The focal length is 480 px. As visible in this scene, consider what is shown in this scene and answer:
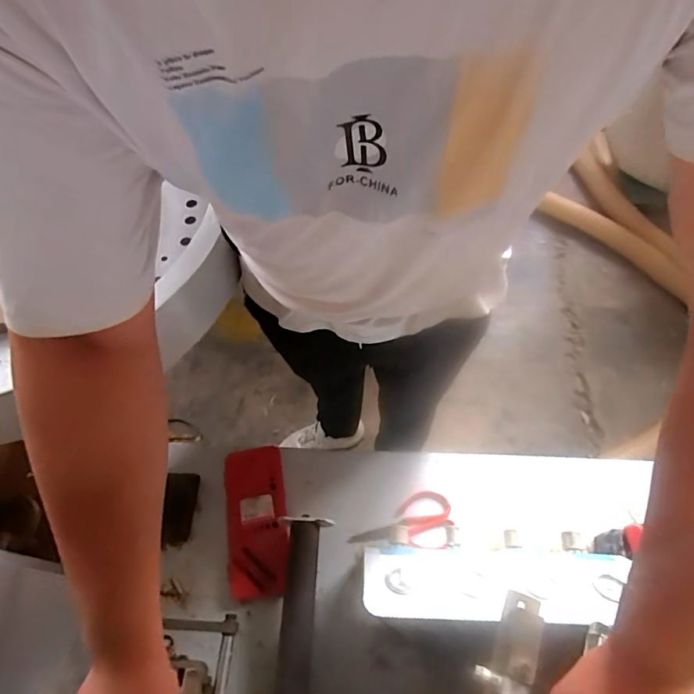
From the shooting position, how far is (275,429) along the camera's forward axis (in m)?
1.510

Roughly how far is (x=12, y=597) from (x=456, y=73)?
0.593m

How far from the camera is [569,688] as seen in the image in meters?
0.351

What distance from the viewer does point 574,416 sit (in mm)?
1526

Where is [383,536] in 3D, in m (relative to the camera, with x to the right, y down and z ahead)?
(0.060, 0.312, 0.787)

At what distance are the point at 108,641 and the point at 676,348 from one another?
1893mm

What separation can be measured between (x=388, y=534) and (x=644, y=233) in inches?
61.85

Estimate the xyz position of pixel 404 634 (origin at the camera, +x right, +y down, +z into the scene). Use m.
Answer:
(0.089, 0.445, 0.739)

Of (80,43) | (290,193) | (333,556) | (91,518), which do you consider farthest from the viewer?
(333,556)

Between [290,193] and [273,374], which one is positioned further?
[273,374]

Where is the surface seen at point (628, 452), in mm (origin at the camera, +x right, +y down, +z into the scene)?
(844, 317, 1434)

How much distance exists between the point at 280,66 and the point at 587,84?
0.482 feet

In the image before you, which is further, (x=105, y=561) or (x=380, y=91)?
(x=105, y=561)

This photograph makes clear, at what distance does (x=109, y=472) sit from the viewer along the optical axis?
363 mm

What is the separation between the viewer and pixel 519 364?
63.58 inches

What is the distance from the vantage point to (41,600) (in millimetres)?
513

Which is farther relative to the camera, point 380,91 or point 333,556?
point 333,556

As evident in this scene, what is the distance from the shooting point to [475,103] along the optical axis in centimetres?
23.6

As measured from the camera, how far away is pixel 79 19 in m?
0.199

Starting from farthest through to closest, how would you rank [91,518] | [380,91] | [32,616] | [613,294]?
1. [613,294]
2. [32,616]
3. [91,518]
4. [380,91]

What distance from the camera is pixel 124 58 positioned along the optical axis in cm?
21.3

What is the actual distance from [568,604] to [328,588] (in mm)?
345

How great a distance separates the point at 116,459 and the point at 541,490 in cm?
71.4
